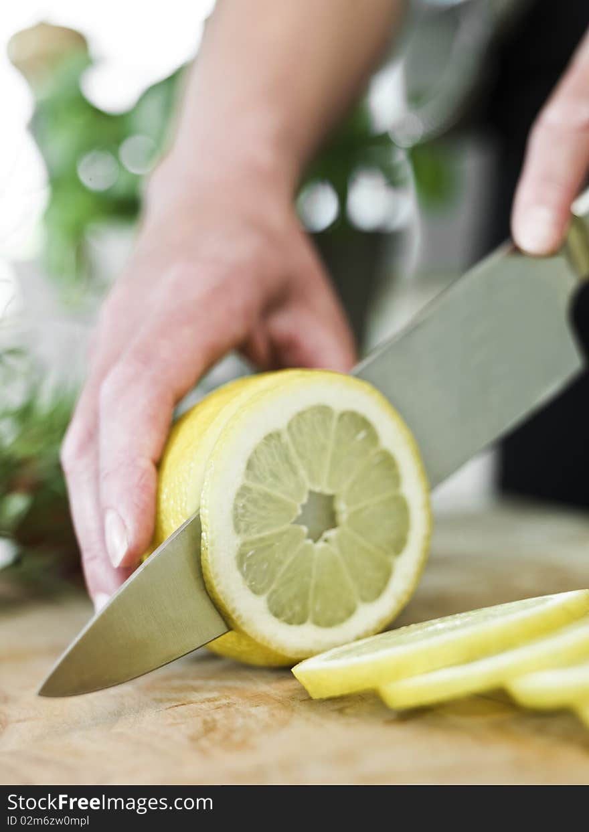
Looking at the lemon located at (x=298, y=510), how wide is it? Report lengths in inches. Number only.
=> 2.5
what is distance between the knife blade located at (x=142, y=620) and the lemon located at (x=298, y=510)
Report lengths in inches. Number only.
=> 1.7
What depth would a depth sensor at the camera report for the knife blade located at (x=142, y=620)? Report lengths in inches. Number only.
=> 10.8
